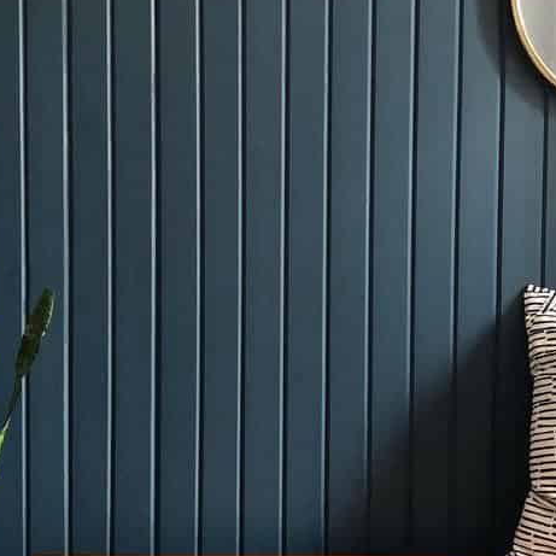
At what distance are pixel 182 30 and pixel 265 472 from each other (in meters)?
0.80

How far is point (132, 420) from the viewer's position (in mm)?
2168

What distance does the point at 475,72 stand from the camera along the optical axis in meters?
2.15

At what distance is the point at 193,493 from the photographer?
217 centimetres

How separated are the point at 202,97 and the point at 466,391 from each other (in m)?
0.71

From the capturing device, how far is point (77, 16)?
84.3 inches

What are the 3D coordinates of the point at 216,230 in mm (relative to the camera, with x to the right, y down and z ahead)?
(-109, -84, 2156)

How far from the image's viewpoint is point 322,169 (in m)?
2.15

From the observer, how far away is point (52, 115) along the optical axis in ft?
7.04

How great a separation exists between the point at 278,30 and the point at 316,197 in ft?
0.99

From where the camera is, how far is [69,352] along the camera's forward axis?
2.16 meters

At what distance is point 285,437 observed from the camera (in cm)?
217

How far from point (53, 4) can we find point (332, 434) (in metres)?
0.91

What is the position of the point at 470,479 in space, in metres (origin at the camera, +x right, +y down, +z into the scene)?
(0.35, 0.36, 2.17)

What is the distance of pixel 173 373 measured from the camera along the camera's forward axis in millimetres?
2167

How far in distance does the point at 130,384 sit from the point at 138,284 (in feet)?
0.59

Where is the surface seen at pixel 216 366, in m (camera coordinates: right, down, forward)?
(-0.11, 0.16, 2.16)

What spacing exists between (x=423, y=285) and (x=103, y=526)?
2.35 ft
